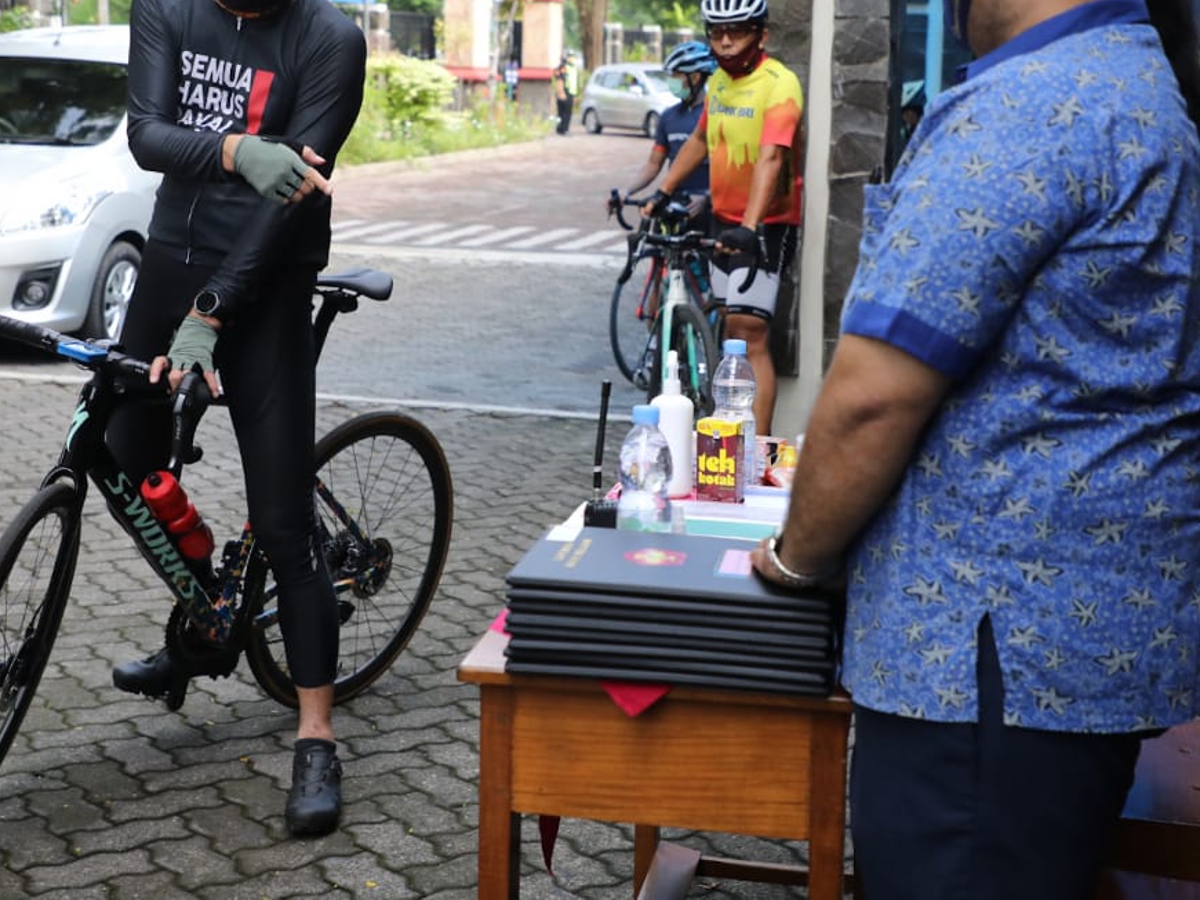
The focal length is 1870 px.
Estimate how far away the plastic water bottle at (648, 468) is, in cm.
334.8
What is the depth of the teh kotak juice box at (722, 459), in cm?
339.8
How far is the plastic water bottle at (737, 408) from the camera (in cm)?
418.0
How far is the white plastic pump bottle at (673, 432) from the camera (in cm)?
350.8
